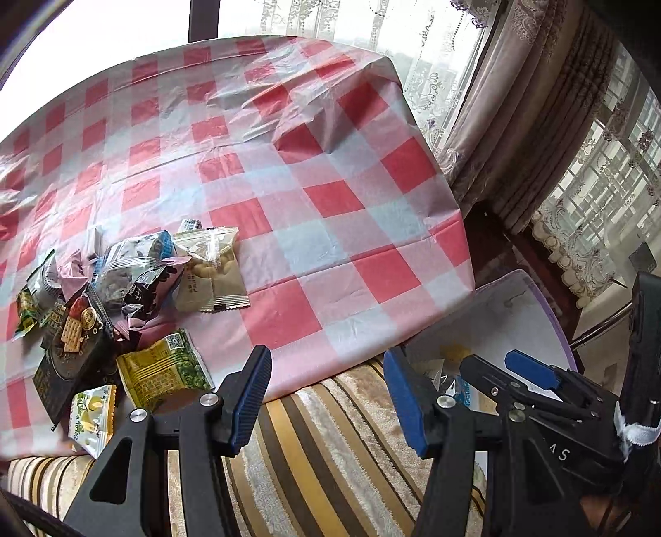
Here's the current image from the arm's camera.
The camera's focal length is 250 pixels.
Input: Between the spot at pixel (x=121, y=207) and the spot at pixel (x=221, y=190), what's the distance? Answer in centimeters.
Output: 14 centimetres.
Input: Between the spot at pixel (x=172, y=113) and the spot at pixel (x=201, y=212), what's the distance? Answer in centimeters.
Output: 26 centimetres.
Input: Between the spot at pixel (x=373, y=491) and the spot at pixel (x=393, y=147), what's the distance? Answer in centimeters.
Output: 34 centimetres.
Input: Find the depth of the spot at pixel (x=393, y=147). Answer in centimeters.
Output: 28 centimetres.
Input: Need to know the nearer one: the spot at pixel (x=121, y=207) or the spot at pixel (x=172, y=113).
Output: The spot at pixel (x=121, y=207).
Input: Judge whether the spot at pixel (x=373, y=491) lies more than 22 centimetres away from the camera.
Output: No.
